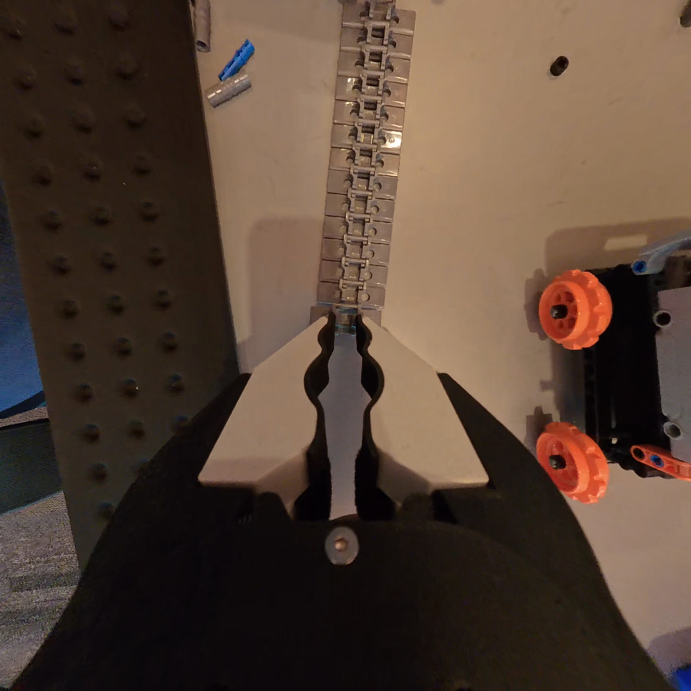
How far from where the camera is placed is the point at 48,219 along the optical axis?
5.57 inches

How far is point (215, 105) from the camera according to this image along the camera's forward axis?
6.14 inches

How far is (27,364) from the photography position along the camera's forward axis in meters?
0.258

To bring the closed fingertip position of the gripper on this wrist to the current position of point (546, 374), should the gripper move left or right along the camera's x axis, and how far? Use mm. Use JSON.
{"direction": "right", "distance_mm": 119}

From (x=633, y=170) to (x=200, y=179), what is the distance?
0.239 metres

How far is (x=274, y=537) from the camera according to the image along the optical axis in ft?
0.165

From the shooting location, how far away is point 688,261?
13.3cm

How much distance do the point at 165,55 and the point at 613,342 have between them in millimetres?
262

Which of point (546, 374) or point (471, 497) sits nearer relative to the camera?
point (471, 497)

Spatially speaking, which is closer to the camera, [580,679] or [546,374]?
[580,679]

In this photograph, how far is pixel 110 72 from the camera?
0.448 feet

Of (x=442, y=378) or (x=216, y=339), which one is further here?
(x=216, y=339)

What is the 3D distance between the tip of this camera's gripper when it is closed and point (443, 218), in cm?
8.1

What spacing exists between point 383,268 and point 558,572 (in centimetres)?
14.4

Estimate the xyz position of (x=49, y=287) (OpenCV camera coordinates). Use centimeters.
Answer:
(-14.7, -2.9, 14.4)

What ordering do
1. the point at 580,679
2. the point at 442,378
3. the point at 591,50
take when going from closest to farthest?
the point at 580,679
the point at 442,378
the point at 591,50

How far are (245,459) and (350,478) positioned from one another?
0.125 m

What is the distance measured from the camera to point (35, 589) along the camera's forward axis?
0.990m

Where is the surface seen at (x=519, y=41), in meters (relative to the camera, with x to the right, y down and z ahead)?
(0.095, -0.166, 0.158)

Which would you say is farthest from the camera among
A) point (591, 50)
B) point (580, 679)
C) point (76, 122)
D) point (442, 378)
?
point (591, 50)

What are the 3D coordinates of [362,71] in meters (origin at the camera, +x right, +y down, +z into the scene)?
(0.009, -0.147, 0.155)

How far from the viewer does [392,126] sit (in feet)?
0.524

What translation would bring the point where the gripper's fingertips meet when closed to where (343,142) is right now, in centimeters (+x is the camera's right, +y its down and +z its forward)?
(-0.1, -9.7, 0.8)

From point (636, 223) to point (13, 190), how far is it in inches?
12.97

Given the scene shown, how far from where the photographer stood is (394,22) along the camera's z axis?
0.508ft

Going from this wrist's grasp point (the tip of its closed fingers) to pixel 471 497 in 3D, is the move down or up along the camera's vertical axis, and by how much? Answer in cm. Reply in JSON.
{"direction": "down", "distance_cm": 4.7}

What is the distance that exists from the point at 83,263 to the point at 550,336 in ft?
0.801
